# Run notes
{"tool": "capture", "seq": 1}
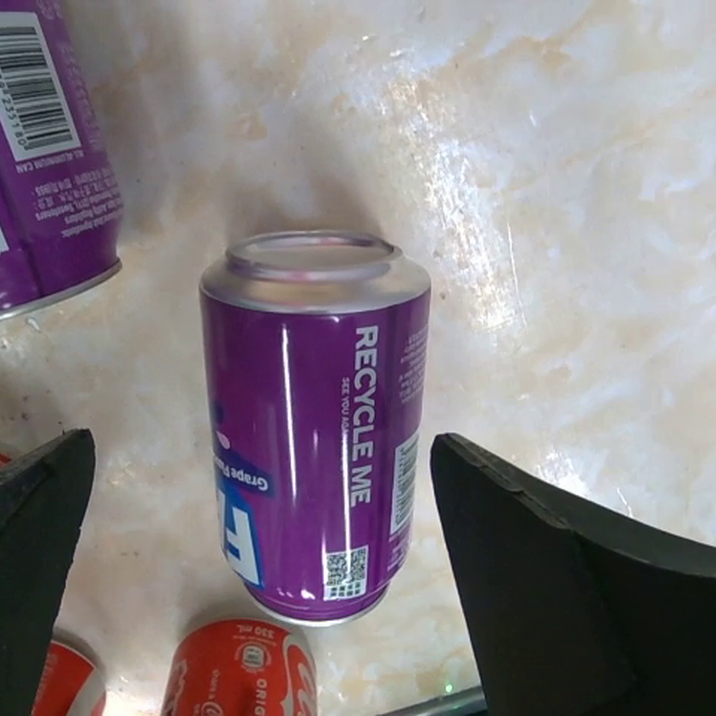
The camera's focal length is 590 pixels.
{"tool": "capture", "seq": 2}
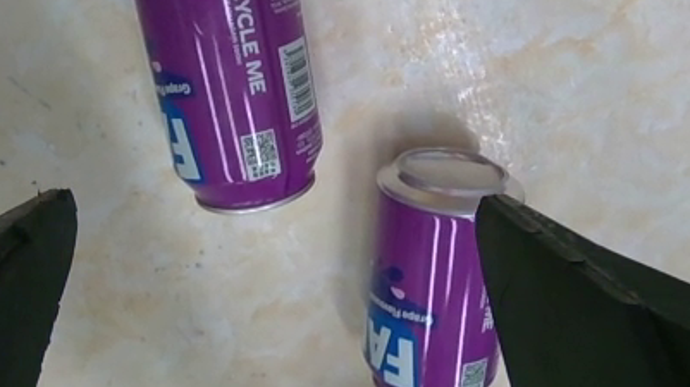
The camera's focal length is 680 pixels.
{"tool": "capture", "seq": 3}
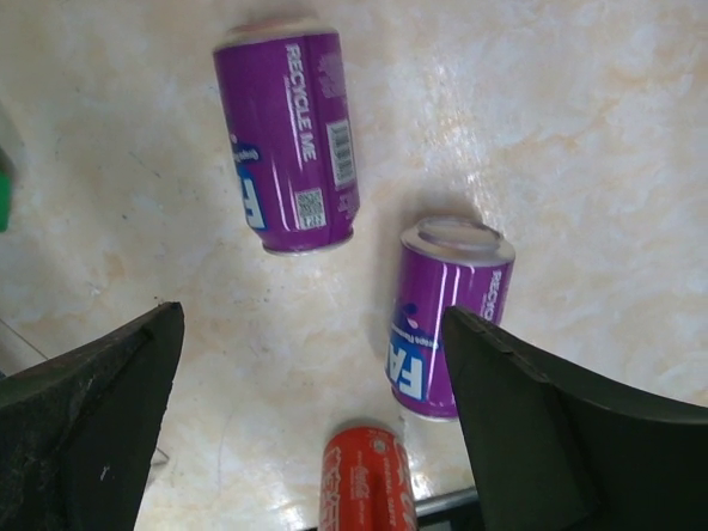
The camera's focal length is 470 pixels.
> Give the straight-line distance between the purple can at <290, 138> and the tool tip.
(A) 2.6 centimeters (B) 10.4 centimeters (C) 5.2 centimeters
(B)
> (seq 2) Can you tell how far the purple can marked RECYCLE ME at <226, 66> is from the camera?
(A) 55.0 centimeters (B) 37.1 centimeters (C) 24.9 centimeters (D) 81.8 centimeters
(C)
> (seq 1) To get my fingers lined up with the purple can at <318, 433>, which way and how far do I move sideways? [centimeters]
right 1.4 centimeters
